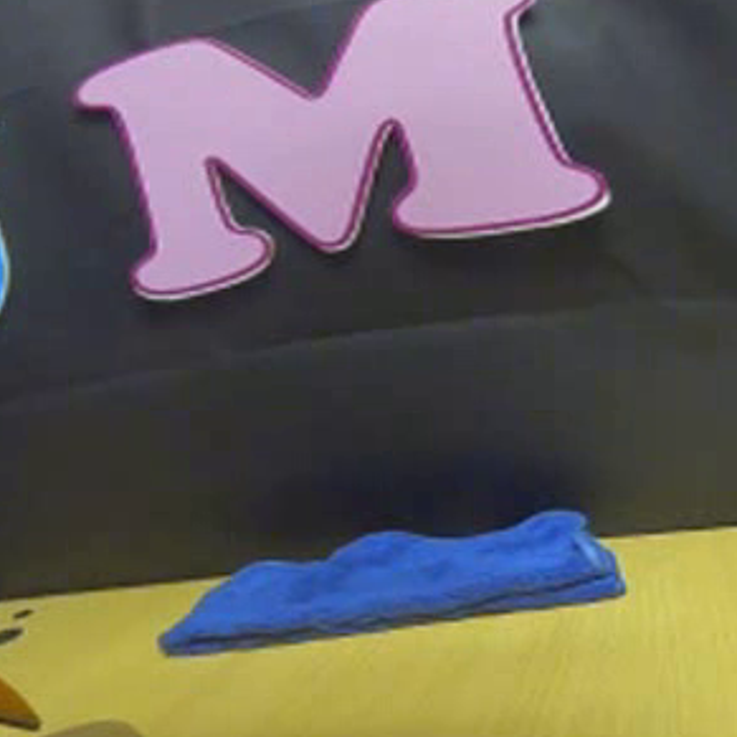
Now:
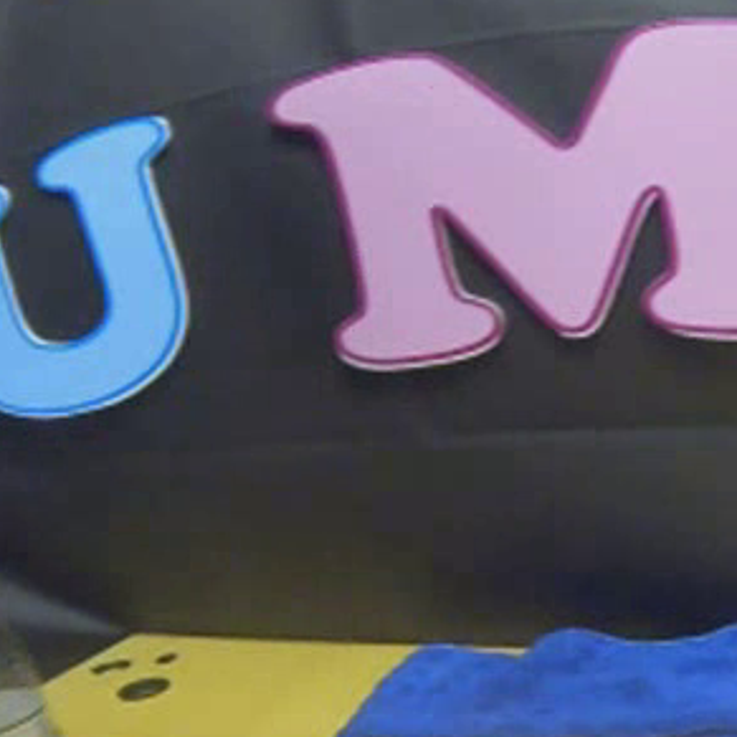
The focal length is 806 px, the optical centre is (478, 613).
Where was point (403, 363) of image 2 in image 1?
[190, 291]
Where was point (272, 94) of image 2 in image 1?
[77, 83]
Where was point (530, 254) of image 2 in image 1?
[290, 187]
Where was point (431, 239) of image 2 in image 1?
[207, 184]
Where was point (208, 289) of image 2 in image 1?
[26, 252]
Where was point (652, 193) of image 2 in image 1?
[388, 125]
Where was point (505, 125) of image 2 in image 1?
[264, 85]
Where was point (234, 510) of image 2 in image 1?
[64, 456]
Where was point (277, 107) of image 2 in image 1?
[80, 93]
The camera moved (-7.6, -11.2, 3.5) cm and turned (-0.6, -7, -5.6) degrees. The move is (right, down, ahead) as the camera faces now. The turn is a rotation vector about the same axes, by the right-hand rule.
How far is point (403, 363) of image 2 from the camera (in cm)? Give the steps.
Match in image 1: (190, 291)
Lens distortion: too large to triangulate
Depth: about 59.3 cm
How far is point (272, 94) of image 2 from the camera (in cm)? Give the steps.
Match in image 1: (77, 83)
Lens distortion: too large to triangulate
Depth: about 49.4 cm
